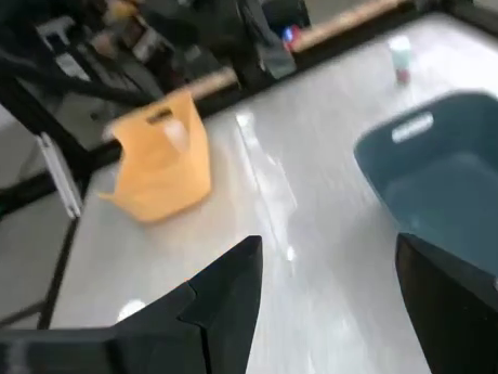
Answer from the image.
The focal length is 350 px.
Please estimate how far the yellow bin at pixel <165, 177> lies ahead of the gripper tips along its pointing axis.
32 cm
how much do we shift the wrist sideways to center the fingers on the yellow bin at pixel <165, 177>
18 cm left
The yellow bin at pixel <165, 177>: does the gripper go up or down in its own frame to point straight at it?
down
